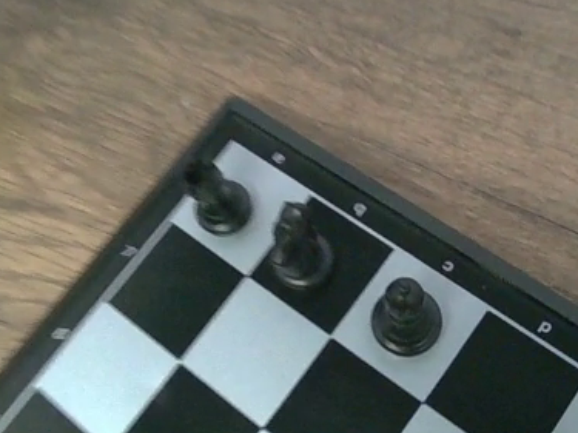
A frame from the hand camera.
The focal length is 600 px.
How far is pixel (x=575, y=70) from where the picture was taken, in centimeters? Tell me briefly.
Relative to the camera, pixel (x=575, y=70) sits at a depth of 20.4 cm.

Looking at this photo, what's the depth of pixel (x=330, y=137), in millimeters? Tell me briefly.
Pixel (x=330, y=137) has a depth from the camera of 213 mm.

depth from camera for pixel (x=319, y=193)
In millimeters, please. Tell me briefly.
The distance between the lens and pixel (x=319, y=193) is 187 mm.

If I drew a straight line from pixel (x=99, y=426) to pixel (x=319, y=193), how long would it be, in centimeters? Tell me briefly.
The vector from pixel (x=99, y=426) to pixel (x=319, y=193) has a length of 9.4 cm.

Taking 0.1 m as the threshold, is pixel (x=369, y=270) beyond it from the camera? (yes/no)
yes

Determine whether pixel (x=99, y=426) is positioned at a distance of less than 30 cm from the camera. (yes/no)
yes

